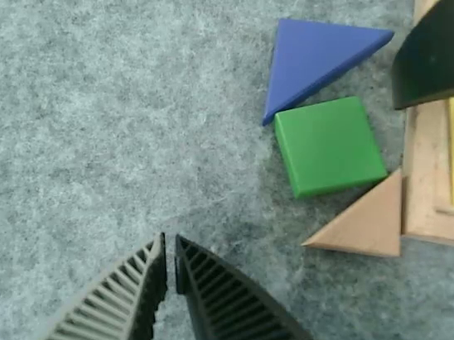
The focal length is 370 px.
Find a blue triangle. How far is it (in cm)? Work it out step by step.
Pixel: (313, 58)
Opposite edges: (288, 18), (330, 82)
Size in pixels = sqrt((330 - 288)**2 + (82 - 18)**2) = 77 px
True size ~ 3.3 cm
Distance = focal length * true size / size in pixels = 370 * 3.3 / 77 = 15.9 cm
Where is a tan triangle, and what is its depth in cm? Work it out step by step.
Pixel: (364, 225)
Opposite edges: (350, 206), (389, 255)
Size in pixels = sqrt((389 - 350)**2 + (255 - 206)**2) = 63 px
True size ~ 2.2 cm
Distance = focal length * true size / size in pixels = 370 * 2.2 / 63 = 12.9 cm
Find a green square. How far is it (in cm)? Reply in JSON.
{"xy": [329, 145], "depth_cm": 14.7}
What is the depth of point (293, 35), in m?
0.16
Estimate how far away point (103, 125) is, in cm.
16.3
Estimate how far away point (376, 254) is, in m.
0.14
